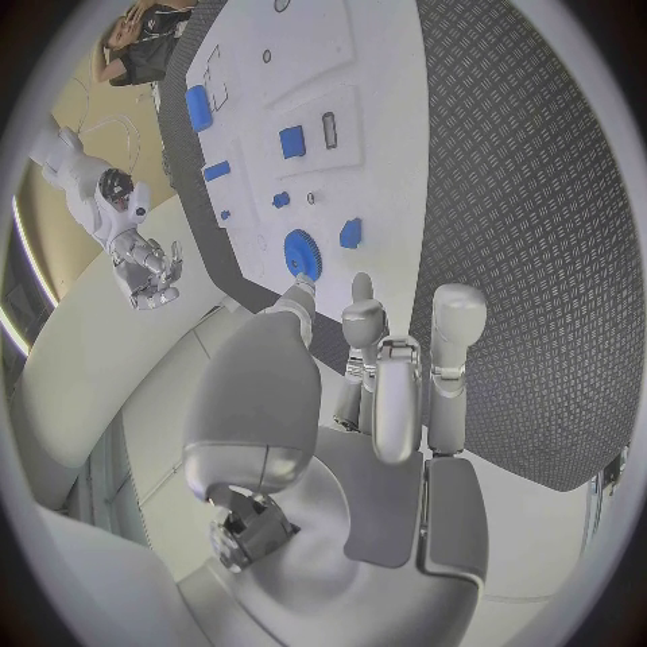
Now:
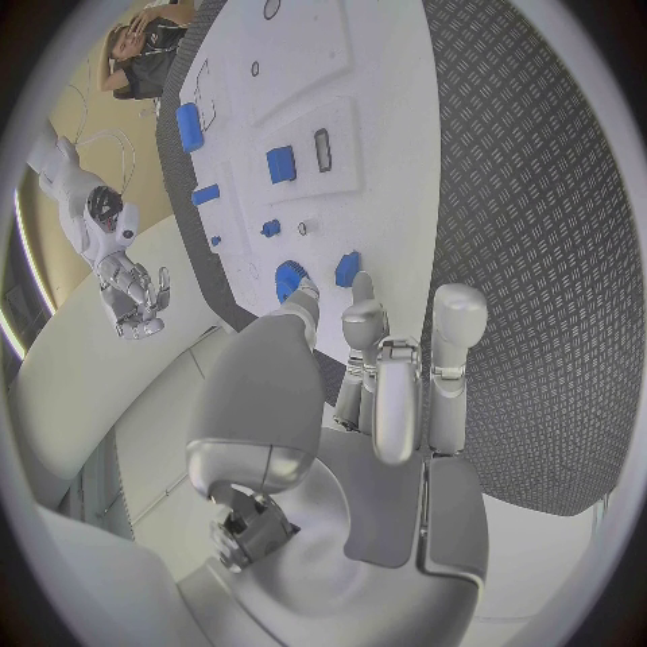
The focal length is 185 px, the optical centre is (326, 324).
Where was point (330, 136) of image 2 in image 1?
[337, 118]
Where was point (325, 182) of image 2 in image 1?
[331, 158]
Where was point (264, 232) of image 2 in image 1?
[275, 203]
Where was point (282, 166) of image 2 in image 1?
[292, 143]
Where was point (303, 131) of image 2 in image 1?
[312, 113]
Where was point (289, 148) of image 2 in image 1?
[299, 128]
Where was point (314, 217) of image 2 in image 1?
[321, 188]
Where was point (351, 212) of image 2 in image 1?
[354, 184]
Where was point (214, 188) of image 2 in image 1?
[225, 164]
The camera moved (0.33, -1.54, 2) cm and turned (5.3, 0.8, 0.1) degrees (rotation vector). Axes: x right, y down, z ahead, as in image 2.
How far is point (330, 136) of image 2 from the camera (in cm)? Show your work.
Same point in image 1: (337, 118)
Lens distortion: too large to triangulate
Estimated depth ≈ 9.9 cm
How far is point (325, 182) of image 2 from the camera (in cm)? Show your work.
Same point in image 1: (331, 158)
Lens distortion: too large to triangulate
Estimated depth ≈ 12.0 cm
